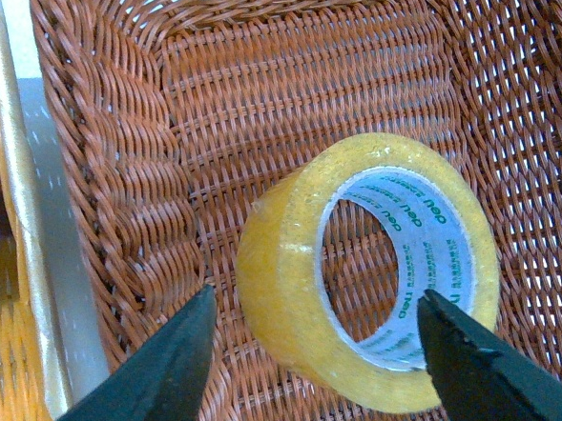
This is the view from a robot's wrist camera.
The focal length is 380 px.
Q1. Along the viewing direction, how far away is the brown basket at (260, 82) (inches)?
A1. 8.4 inches

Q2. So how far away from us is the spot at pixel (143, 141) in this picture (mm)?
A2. 171 millimetres

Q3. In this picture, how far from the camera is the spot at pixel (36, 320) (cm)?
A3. 13.4 centimetres

